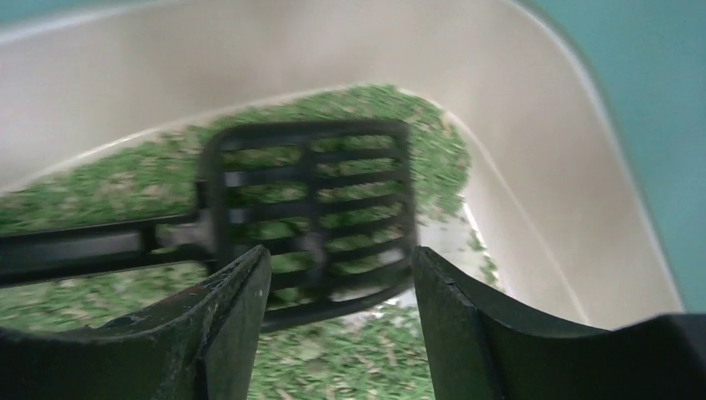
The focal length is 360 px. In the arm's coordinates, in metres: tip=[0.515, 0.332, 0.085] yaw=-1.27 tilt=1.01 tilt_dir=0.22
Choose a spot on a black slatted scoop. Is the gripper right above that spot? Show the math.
Black slatted scoop: pixel (309, 209)
Where the gripper would land: (337, 252)
Error right in the image ≈ -0.015 m
Error up in the image ≈ 0.020 m
Image right, in the arm's axes = (cos(yaw), sin(yaw)) = (cos(-1.27), sin(-1.27)) = (0.296, -0.955)
Image up, in the arm's axes = (-sin(yaw), cos(yaw)) = (0.955, 0.296)
Move = error right * image right + error up * image up = -0.015 * (0.296, -0.955) + 0.020 * (0.955, 0.296) = (0.015, 0.020) m
Goal = tip + move = (0.515, 0.332) + (0.015, 0.020) = (0.530, 0.352) m
Length of the move = sqrt(0.015^2 + 0.020^2) = 0.025 m
Lined up (within 0.02 m)? 0.025 >= 0.02, so no
